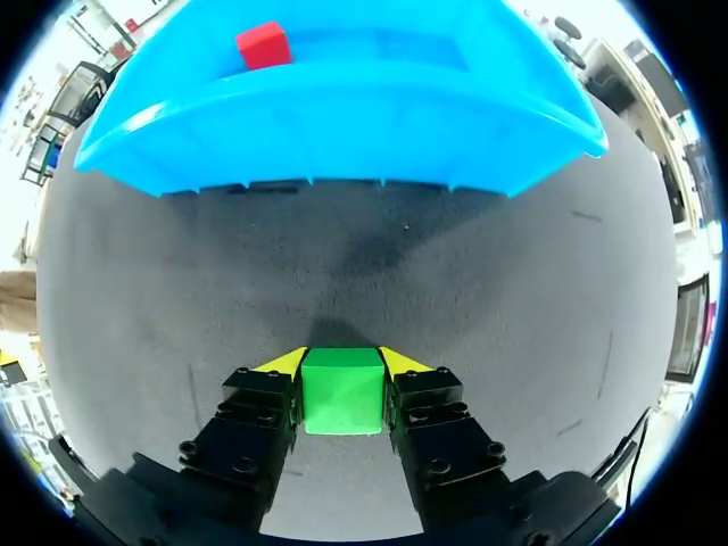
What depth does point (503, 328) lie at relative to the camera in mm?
102

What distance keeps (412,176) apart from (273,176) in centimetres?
6.6

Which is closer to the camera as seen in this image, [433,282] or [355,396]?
[355,396]

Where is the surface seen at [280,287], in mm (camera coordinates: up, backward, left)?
(-10, -111, 34)

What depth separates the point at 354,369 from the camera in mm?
76

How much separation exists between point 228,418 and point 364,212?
101mm

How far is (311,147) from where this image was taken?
80 millimetres

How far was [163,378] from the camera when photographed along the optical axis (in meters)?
0.110

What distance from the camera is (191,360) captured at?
11.0cm

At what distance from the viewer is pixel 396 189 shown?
0.367 feet

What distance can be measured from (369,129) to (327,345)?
91 mm

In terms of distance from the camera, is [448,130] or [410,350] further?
[410,350]

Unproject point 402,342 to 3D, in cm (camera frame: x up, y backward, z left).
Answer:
(-3.5, -10.4, -2.3)

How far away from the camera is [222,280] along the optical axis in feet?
0.373

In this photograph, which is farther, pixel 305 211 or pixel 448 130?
pixel 305 211

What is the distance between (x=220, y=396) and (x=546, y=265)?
19.9 centimetres

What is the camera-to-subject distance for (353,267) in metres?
0.109

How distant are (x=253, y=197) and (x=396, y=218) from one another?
74 mm

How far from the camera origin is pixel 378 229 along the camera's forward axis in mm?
110

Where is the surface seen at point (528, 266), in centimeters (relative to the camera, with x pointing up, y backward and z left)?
(-0.1, -10.4, -9.5)

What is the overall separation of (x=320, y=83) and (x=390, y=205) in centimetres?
7.2
